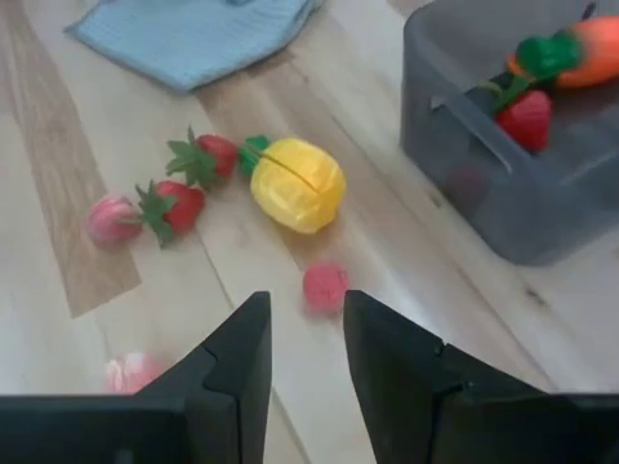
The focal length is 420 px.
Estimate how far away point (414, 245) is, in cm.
24.6
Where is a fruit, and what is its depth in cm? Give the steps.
Position in the image: (297, 182)
Endpoints: (283, 140), (313, 232)
Size in pixels = sqrt((313 - 283)**2 + (232 - 140)**2) = 97 px
Physical size ~ 5.5 cm
Distance from the camera = focal length * physical size / size in pixels = 420 * 5.5 / 97 = 23.8 cm
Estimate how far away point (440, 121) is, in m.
0.219
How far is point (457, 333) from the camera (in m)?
0.221
